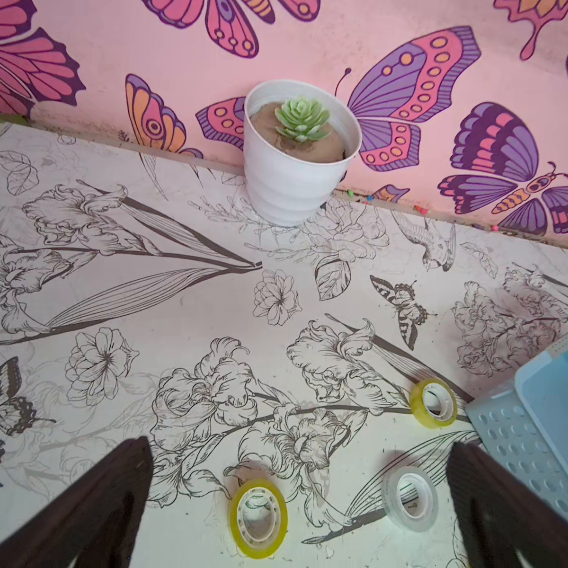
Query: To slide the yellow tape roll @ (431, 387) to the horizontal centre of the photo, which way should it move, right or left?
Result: Left
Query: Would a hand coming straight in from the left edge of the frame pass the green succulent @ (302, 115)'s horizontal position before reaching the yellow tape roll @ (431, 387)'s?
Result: Yes
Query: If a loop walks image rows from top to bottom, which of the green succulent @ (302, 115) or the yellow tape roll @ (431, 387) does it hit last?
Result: The yellow tape roll
